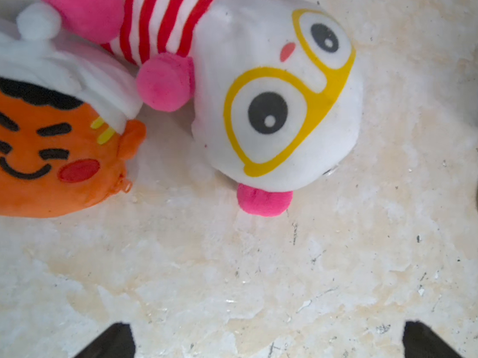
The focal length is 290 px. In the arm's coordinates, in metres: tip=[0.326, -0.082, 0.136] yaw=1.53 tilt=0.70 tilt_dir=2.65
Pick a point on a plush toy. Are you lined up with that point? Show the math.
Plush toy: pixel (225, 45)
Going straight down, the gripper lands at: (215, 274)
Offset right in the picture ≈ -0.011 m (measured parallel to the ground, though from here the point appears right of the landing spot)
Offset up in the picture ≈ 0.124 m
Picture right, in the arm's axes = (cos(yaw), sin(yaw)) = (cos(1.53), sin(1.53)) = (0.041, 0.999)
Picture up, in the arm's axes = (-sin(yaw), cos(yaw)) = (-0.999, 0.041)
Move = offset right * picture right + offset up * picture up = -0.011 * (0.041, 0.999) + 0.124 * (-0.999, 0.041) = (-0.124, -0.006) m
Goal = tip + move = (0.326, -0.082) + (-0.124, -0.006) = (0.202, -0.088) m
Distance to move = sqrt((-0.124)^2 + (-0.006)^2) = 0.124 m
Lined up (within 0.02 m)? 0.124 >= 0.02, so no
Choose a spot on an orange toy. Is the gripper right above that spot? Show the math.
Orange toy: pixel (27, 153)
Going straight down, the gripper lands at: (215, 274)
Offset right in the picture ≈ -0.099 m
Offset up in the picture ≈ 0.066 m
Picture right, in the arm's axes = (cos(yaw), sin(yaw)) = (cos(1.53), sin(1.53)) = (0.041, 0.999)
Picture up, in the arm's axes = (-sin(yaw), cos(yaw)) = (-0.999, 0.041)
Move = offset right * picture right + offset up * picture up = -0.099 * (0.041, 0.999) + 0.066 * (-0.999, 0.041) = (-0.070, -0.096) m
Goal = tip + move = (0.326, -0.082) + (-0.070, -0.096) = (0.256, -0.178) m
Distance to move = sqrt((-0.070)^2 + (-0.096)^2) = 0.119 m
Lined up (within 0.02 m)? 0.119 >= 0.02, so no
